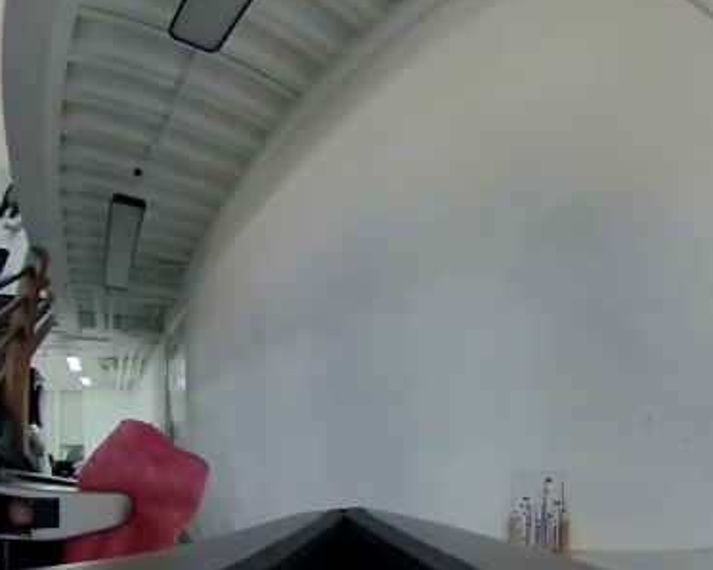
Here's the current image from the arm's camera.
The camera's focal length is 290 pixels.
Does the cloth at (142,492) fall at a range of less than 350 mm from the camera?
yep

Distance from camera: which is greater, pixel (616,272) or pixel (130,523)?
pixel (616,272)

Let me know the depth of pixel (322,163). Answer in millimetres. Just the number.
1104

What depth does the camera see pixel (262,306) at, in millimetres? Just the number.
1177

